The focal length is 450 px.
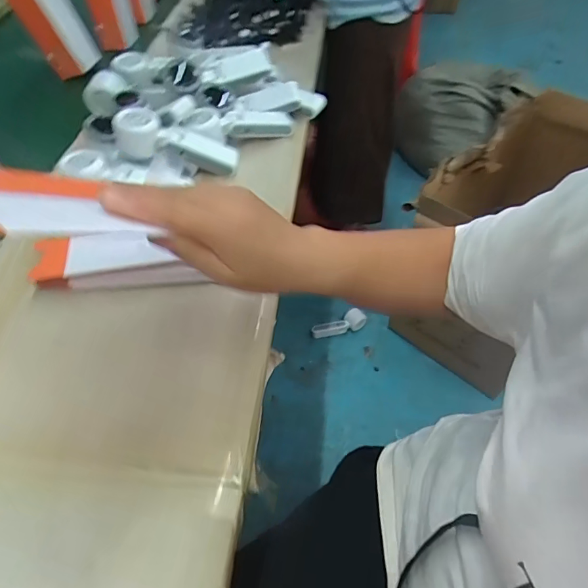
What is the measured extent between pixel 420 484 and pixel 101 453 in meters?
0.296

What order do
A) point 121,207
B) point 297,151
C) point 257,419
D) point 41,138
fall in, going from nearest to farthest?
point 121,207
point 257,419
point 297,151
point 41,138

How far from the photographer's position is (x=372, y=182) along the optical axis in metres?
1.321

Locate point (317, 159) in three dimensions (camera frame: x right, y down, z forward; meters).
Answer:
(0.060, -0.348, 1.163)

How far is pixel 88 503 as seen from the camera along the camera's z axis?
368 mm

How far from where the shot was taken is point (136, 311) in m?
0.490

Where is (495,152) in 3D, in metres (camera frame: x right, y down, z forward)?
(0.509, -0.357, 1.133)

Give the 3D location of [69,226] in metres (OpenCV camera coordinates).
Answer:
(-0.121, -0.037, 0.241)

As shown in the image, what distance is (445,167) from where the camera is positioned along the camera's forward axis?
3.350ft

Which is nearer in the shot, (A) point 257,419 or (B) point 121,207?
(B) point 121,207

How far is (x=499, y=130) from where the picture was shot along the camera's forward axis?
112.5 cm

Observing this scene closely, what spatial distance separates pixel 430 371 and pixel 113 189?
3.715 feet

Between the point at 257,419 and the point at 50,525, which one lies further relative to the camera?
the point at 257,419

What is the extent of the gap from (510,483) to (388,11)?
1107 millimetres

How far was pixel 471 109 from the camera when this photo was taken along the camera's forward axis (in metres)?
1.767

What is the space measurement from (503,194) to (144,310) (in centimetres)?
113.0

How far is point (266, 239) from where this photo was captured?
31.0 cm

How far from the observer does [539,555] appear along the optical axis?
23.3cm

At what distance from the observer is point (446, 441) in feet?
1.510

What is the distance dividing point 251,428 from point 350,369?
81.4 cm

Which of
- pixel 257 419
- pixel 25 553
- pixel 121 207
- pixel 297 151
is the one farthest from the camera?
pixel 297 151

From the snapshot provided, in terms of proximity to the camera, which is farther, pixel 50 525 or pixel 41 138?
pixel 41 138

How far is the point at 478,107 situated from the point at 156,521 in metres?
1.893
